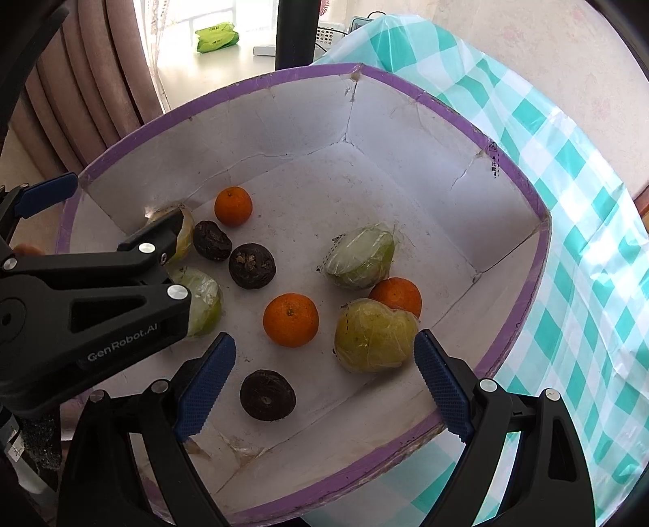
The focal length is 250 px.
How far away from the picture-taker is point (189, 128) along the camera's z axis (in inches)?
6.62

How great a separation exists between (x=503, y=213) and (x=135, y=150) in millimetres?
325

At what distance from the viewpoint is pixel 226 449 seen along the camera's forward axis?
5.96 inches

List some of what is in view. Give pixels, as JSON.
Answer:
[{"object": "teal checked tablecloth", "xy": [588, 283]}]

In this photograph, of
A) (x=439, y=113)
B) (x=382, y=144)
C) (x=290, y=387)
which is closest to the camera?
(x=290, y=387)

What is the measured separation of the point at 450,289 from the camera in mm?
228

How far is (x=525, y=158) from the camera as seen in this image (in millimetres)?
308

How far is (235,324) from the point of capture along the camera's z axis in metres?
0.20

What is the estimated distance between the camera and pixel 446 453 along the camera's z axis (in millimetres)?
161

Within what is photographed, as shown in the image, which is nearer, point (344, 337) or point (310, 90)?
point (344, 337)

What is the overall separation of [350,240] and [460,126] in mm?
152

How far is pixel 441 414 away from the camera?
0.255 feet

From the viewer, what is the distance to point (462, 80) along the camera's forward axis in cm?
25.8

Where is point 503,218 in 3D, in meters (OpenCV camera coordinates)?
(0.161, -0.046, 0.184)

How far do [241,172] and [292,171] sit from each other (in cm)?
6.0

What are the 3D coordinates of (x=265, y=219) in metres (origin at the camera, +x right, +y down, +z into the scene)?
(-0.062, -0.049, 0.243)

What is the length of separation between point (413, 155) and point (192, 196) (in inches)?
9.48

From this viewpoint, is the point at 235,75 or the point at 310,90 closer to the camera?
the point at 310,90
